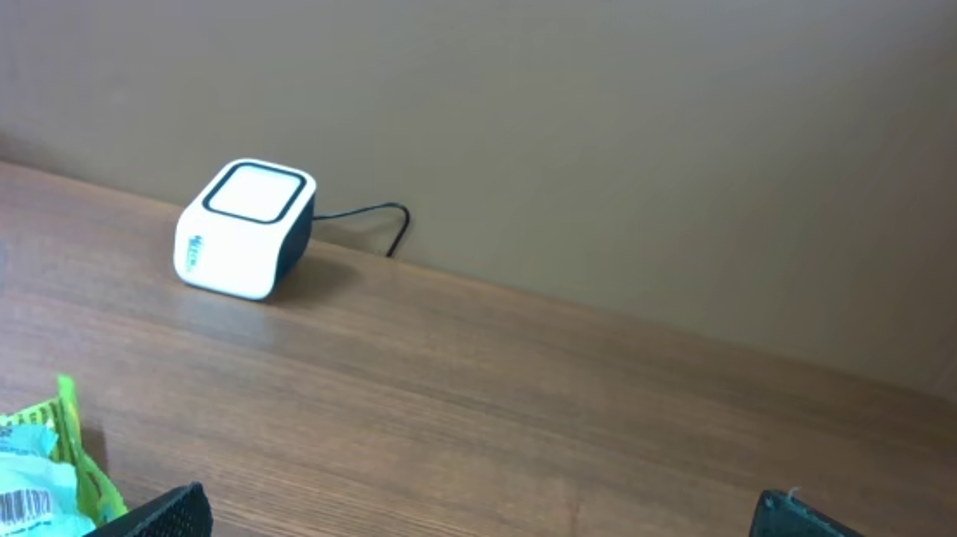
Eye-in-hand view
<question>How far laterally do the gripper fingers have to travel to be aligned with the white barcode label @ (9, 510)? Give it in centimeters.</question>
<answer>18.9 cm to the left</answer>
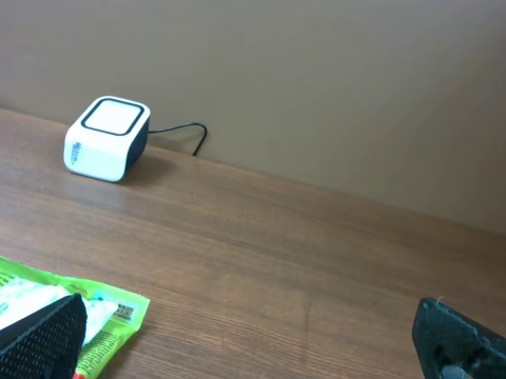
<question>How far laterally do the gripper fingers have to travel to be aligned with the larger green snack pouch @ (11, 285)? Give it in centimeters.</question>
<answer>18.0 cm to the left</answer>
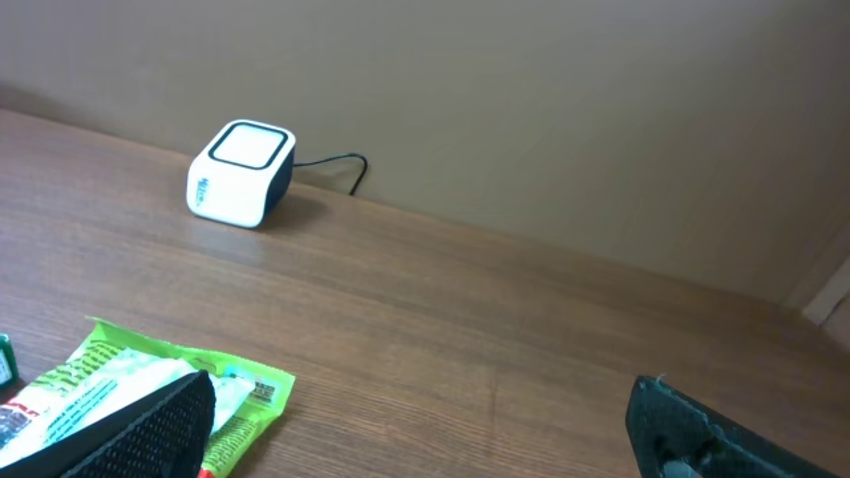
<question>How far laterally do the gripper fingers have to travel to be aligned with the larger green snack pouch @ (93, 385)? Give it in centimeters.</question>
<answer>18.0 cm to the left</answer>
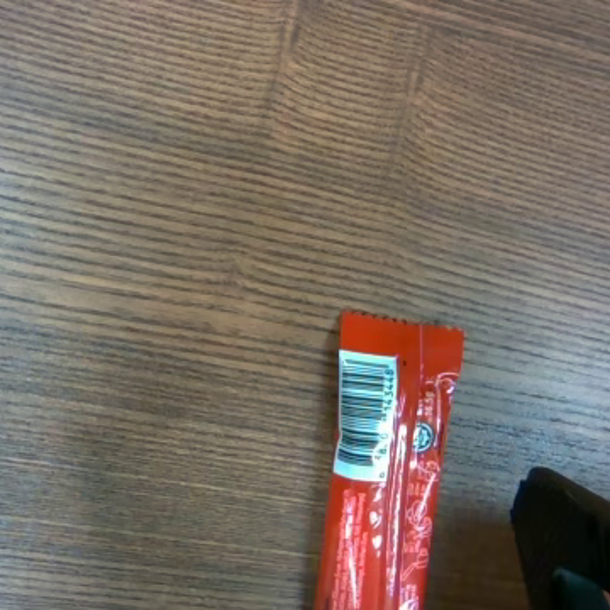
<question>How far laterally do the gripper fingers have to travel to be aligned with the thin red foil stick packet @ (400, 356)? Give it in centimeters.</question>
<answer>4.2 cm to the right</answer>
